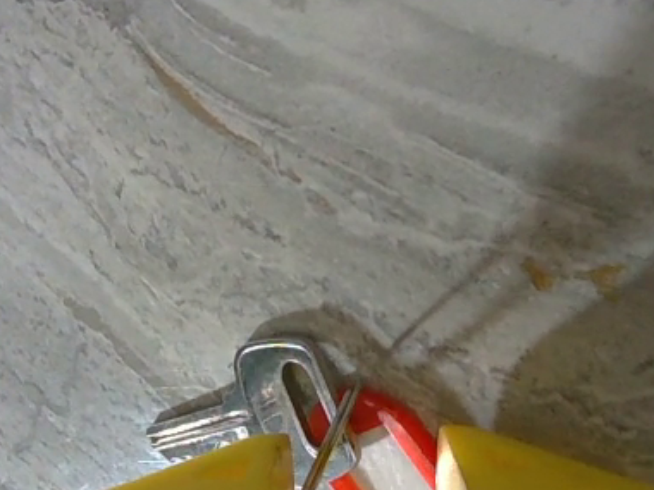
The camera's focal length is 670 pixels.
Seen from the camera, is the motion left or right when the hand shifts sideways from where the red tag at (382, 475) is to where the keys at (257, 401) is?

Left.

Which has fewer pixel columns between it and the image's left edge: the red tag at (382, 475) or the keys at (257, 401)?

The keys.

